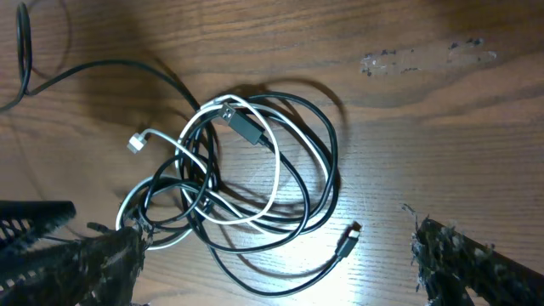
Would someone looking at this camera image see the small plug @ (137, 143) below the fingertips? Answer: no
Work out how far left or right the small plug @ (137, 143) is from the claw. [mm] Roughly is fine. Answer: left by 132
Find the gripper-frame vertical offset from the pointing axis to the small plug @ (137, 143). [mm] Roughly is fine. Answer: down by 34
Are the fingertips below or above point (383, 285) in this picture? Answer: above
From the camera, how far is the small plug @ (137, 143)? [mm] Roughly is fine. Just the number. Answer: 272
